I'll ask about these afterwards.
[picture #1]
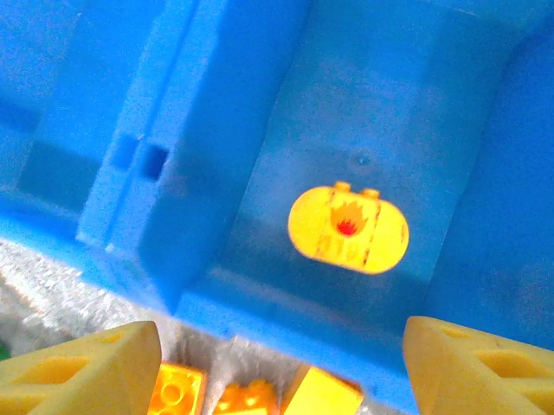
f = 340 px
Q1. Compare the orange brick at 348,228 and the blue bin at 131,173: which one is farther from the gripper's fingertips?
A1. the orange brick

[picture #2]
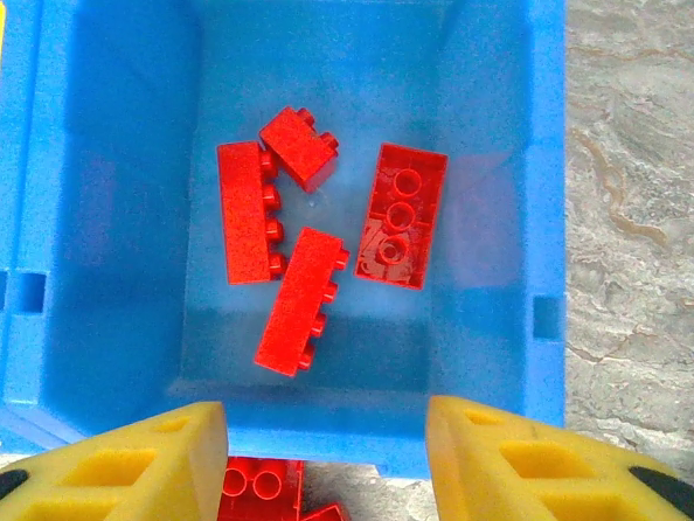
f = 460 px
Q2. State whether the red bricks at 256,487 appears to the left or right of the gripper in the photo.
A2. left

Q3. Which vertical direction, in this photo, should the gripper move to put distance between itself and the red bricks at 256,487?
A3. up

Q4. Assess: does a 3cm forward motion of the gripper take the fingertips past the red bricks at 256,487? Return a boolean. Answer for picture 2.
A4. false

